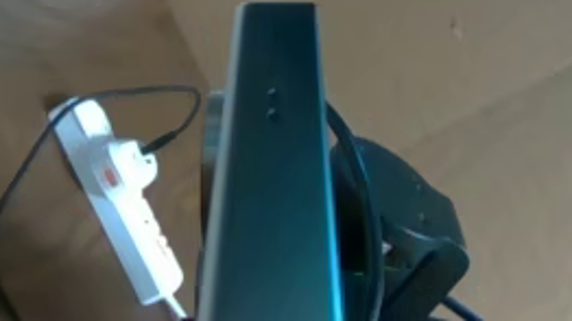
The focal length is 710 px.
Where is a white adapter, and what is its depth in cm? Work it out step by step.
Position in the image: (116, 171)
Edge pixels: (82, 101), (177, 288)
Size in the image = √((177 − 82)² + (288 − 101)²) = 210 px
Physical size ≈ 20.4 cm
Depth = focal length × physical size / size in the image = 710 × 20.4 / 210 = 69.0 cm
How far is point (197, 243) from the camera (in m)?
0.841
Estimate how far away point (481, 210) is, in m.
1.012
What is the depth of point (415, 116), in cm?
103.1
